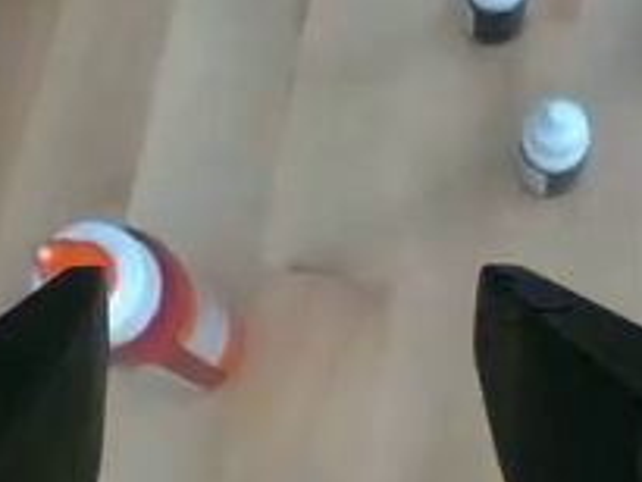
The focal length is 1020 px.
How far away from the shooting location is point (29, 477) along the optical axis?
0.074 meters

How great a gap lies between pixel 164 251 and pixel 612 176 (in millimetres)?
144

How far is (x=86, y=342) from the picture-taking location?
8.7 centimetres

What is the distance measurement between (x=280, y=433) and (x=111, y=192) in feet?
0.315

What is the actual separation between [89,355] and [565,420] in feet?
0.140

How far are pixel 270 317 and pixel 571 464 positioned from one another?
0.226 meters

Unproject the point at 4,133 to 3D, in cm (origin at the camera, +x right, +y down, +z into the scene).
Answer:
(-11.1, -3.8, 34.5)

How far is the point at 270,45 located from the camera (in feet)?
1.116

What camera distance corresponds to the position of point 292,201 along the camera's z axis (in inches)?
12.84

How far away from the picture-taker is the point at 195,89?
34.0 centimetres

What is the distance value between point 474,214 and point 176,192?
0.095m

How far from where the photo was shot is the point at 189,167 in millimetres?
333

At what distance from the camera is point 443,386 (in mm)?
307

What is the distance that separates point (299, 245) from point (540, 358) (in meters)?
0.225

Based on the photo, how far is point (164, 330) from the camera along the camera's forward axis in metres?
0.244

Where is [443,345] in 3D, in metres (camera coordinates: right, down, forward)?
(0.035, 0.030, 0.310)

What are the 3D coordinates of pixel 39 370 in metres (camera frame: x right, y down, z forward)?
(-0.022, 0.010, 0.079)

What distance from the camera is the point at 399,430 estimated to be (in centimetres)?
30.6
